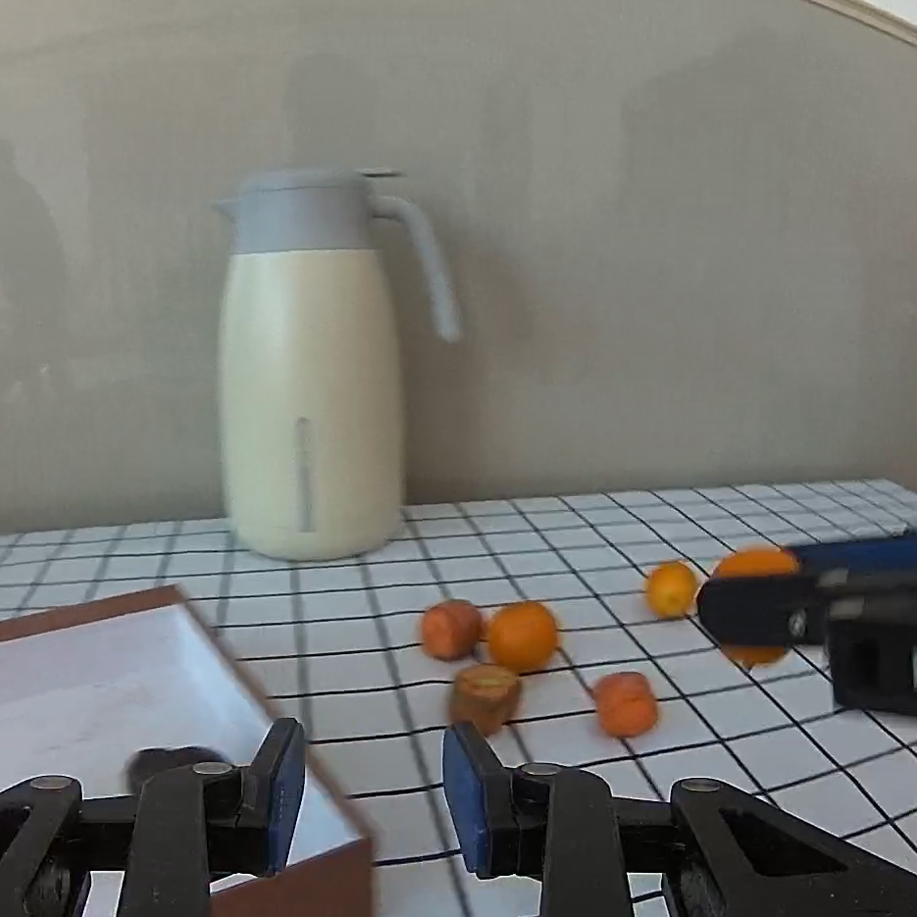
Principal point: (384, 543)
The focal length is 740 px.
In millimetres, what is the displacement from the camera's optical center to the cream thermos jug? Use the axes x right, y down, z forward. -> -43, -141, 463
